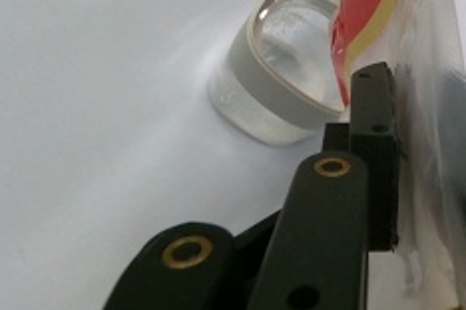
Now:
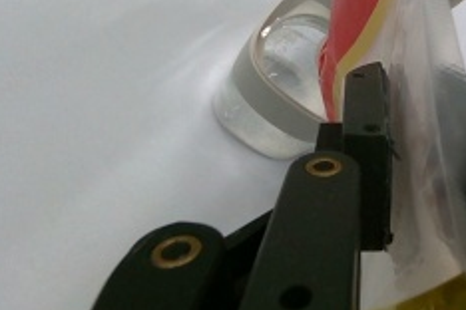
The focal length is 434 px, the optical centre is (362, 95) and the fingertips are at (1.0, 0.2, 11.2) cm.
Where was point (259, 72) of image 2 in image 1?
[257, 56]
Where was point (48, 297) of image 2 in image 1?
[42, 290]
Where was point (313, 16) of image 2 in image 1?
out of view
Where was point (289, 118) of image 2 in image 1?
[288, 104]
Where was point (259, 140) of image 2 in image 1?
[257, 126]
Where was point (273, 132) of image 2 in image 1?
[271, 118]
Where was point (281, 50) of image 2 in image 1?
[279, 33]
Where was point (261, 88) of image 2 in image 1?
[259, 73]
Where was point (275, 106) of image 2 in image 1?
[273, 92]
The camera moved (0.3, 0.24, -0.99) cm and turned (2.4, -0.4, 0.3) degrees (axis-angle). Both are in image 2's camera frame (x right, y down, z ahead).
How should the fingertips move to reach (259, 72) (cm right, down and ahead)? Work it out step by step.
In image 1: (257, 56)
Lens distortion: small
Corrected for the turn = (257, 56) rotated by (-2.4, 0.4, -0.3) degrees = (260, 75)
Parallax in y = 75 - 72 = 3 px, too small to triangulate
Depth by eye ~ 20.8 cm
Right of the camera = (x - centre x) * depth / focal length = (259 - 362) * 20.8 / 434 = -4.9 cm
Down from the camera = (y - centre y) * depth / focal length = (72 - 95) * 20.8 / 434 = -1.1 cm
From the fingertips = (right, down, depth) - fingertips = (-4.9, -1.1, 20.8) - (1.0, 0.2, 11.2) = (-5.9, -1.3, 9.6) cm
If I closed now, would that point be between the fingertips? no
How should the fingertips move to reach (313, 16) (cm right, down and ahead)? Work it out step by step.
In image 1: out of view, so can't triangulate
Depth by eye ~ 25.5 cm
Right of the camera = (x - centre x) * depth / focal length = (313 - 362) * 25.5 / 434 = -2.9 cm
Down from the camera = (y - centre y) * depth / focal length = (16 - 95) * 25.5 / 434 = -4.6 cm
From the fingertips = (right, down, depth) - fingertips = (-2.9, -4.6, 25.5) - (1.0, 0.2, 11.2) = (-3.9, -4.8, 14.3) cm
If I closed now, would that point be between the fingertips? no
